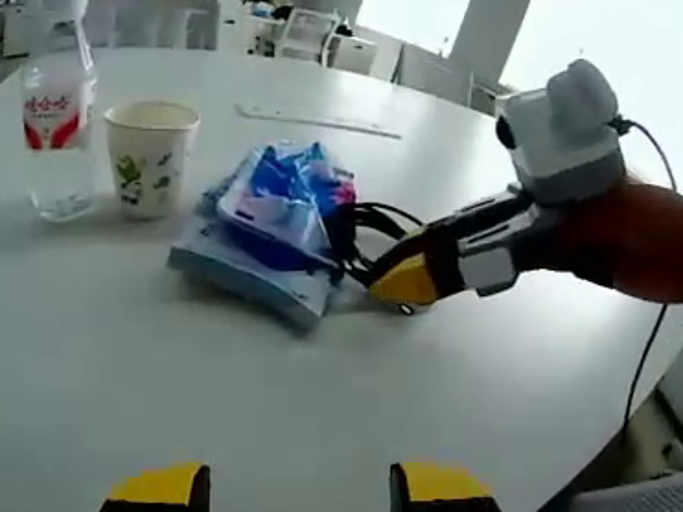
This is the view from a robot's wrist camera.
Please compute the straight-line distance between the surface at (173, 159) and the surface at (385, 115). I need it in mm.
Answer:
Roughly 616 mm in a straight line.
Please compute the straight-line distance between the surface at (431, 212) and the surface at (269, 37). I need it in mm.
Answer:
Roughly 3495 mm in a straight line.
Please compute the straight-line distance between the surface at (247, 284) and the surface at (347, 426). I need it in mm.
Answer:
Roughly 102 mm in a straight line.
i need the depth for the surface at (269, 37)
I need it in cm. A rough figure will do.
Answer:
About 321 cm from the camera.
